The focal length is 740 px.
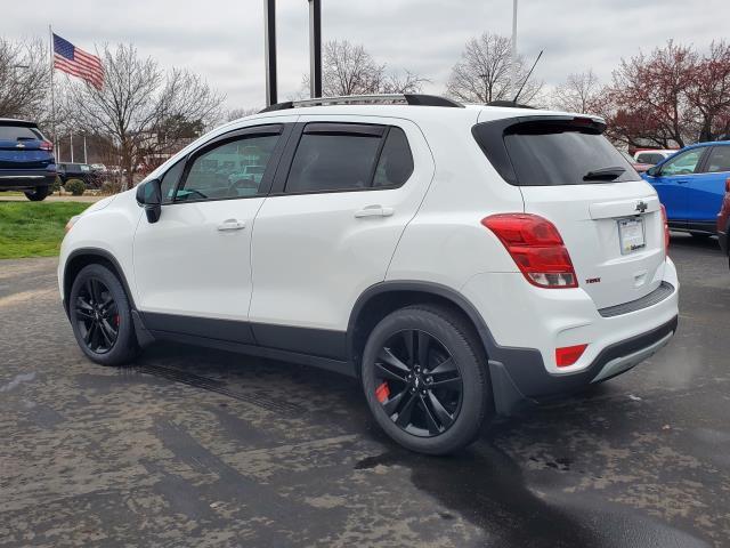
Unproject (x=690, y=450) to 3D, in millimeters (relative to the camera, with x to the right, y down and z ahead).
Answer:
(1601, 866, 3645)

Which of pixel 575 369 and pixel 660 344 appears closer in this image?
pixel 575 369

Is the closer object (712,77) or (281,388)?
(281,388)

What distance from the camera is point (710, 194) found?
11.3 metres

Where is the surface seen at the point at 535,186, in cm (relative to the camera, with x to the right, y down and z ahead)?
(77, -39, 334)

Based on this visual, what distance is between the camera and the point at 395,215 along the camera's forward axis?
11.7ft

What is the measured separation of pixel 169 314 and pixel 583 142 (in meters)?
2.70

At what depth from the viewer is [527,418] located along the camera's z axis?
4.14 metres

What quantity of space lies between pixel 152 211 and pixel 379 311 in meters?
1.82

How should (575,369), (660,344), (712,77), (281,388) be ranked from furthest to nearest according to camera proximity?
(712,77), (281,388), (660,344), (575,369)

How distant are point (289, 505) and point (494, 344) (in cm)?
111

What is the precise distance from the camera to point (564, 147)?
3.65 metres

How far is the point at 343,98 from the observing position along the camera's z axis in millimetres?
4164

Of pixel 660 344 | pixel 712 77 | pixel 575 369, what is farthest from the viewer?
pixel 712 77

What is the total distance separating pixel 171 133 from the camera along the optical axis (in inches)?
982

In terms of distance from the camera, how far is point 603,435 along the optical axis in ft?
12.7

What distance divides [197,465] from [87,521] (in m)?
0.64

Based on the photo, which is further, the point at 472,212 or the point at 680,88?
the point at 680,88

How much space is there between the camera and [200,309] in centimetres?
452

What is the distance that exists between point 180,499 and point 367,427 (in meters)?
1.18

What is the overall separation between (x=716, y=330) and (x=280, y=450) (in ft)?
14.1

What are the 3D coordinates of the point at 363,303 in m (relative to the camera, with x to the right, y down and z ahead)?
(-0.01, 0.14, 3.67)

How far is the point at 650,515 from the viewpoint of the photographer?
296cm
